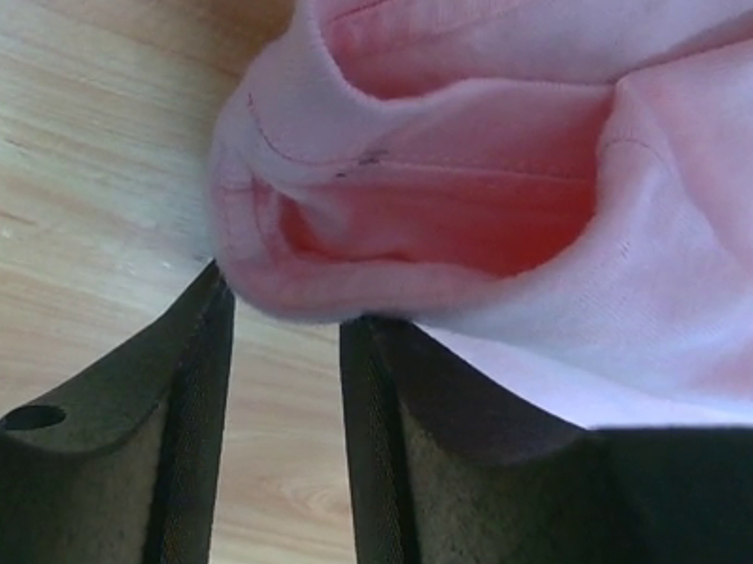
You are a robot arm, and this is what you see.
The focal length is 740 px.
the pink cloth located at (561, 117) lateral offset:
right by 5 centimeters
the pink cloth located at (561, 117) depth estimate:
12 centimeters
